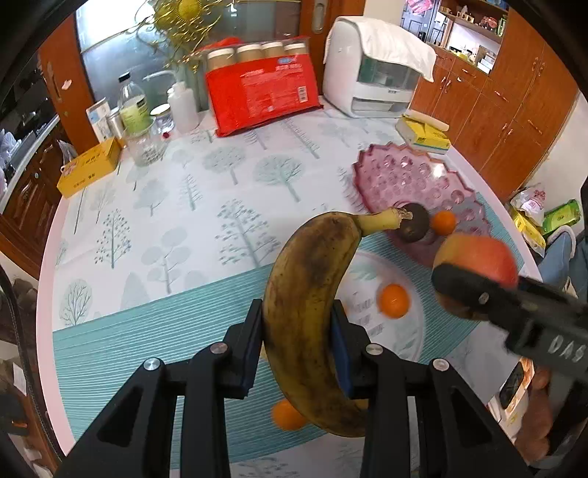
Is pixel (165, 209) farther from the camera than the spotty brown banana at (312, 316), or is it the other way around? pixel (165, 209)
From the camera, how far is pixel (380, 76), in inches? 16.8
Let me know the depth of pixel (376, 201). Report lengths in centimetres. 34.5
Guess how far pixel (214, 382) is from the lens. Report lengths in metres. 0.061
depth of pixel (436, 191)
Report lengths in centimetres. 37.2
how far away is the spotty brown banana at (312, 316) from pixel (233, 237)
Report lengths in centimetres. 24.4
